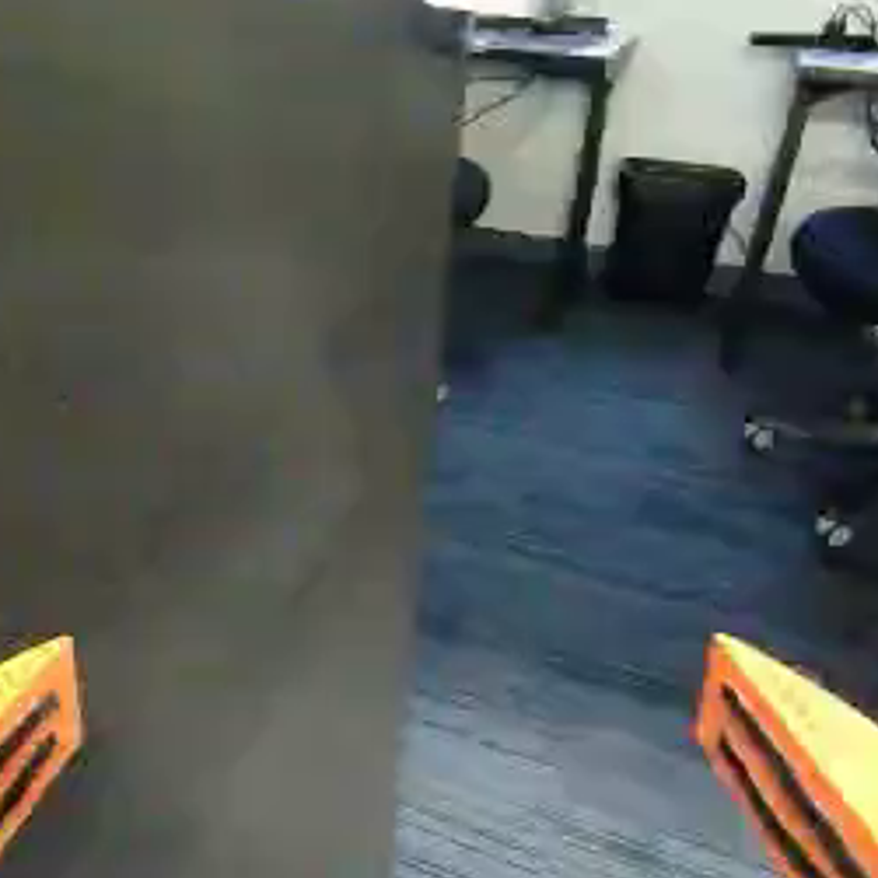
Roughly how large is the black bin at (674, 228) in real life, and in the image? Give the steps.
Physical size ≈ 40.5 cm
Edges: (664, 302), (684, 167)
Size in the image = √((684 - 664)² + (302 - 167)²) = 136 px
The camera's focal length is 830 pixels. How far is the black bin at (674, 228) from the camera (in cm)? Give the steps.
Distance from the camera = focal length · physical size / size in the image = 830 · 40.5 / 136 = 247.2 cm
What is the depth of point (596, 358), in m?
2.347
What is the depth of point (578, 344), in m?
2.422
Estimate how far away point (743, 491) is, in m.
1.804
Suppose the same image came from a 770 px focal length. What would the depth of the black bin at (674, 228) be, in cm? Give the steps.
Distance from the camera = focal length · physical size / size in the image = 770 · 40.5 / 136 = 229.3 cm
